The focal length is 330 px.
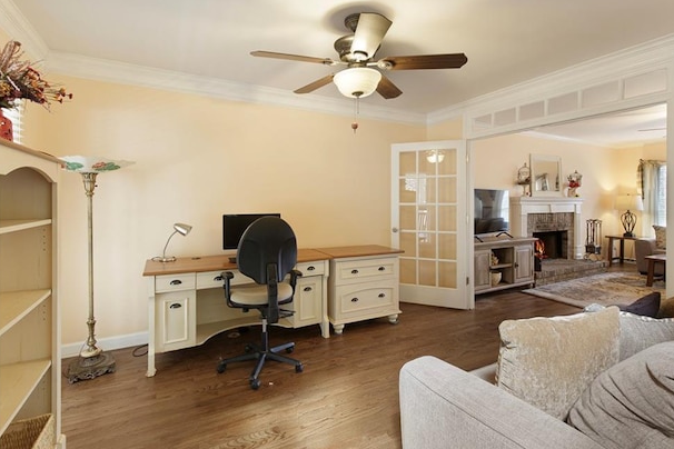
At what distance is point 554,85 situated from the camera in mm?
3059

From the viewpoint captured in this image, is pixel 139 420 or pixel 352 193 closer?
pixel 139 420

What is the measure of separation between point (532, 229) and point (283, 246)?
5.12 metres

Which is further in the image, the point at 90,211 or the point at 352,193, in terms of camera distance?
the point at 352,193

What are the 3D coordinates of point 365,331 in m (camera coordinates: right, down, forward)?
(0.28, 1.07, 3.26)

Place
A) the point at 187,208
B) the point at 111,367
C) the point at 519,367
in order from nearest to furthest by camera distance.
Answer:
the point at 519,367
the point at 111,367
the point at 187,208

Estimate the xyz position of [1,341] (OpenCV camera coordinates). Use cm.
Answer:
(-137, 48, 131)

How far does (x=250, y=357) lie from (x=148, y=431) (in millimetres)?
801

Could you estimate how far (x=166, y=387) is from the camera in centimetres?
225

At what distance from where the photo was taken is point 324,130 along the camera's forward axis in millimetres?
3739

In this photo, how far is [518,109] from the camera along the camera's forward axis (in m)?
3.38

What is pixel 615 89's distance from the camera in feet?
9.04

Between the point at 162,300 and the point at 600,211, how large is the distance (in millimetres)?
8156

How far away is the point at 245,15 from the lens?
2075mm

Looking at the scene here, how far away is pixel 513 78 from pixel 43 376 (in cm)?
402

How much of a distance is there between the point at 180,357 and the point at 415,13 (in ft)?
10.2

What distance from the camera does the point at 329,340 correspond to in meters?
3.06

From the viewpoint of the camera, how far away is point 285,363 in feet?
8.48

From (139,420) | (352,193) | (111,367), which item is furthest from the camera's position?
(352,193)

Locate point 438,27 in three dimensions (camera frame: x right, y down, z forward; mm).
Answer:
(693, -1346, 2222)

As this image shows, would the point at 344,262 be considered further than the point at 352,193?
No

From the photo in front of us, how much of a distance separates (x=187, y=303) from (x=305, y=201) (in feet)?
5.32

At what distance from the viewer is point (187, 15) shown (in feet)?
6.81
